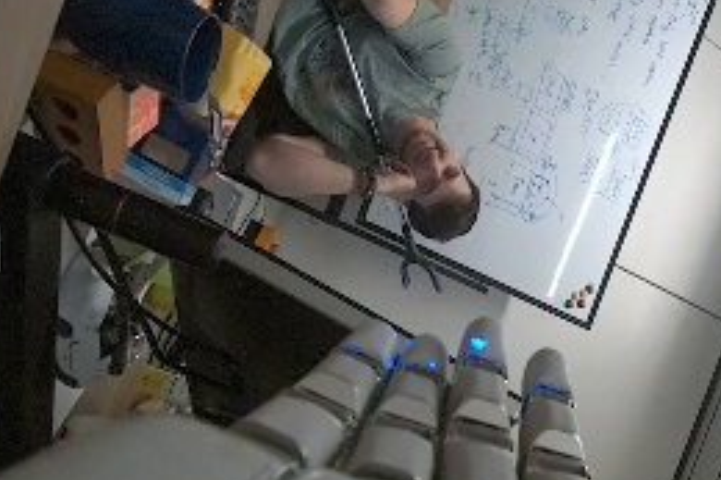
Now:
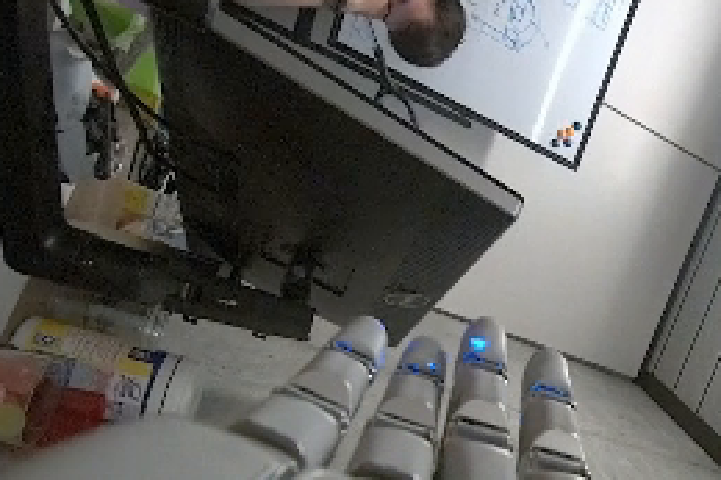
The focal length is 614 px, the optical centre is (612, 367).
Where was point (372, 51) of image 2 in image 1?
[400, 228]
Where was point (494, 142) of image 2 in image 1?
[510, 306]
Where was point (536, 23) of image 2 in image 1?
[551, 198]
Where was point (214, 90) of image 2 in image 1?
[223, 306]
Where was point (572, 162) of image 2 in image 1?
[586, 322]
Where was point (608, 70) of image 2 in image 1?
[619, 237]
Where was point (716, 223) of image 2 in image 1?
out of view
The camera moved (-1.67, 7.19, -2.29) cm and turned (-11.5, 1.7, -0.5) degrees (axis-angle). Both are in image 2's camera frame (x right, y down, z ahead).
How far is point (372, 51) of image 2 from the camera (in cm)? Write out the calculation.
In image 1: (400, 228)
Lens distortion: small, but non-square pixels can throw off triangulation
Estimated depth ≈ 171.9 cm
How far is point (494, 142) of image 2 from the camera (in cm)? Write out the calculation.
In image 1: (510, 306)
Lens distortion: small, but non-square pixels can throw off triangulation
Estimated depth ≈ 213.4 cm
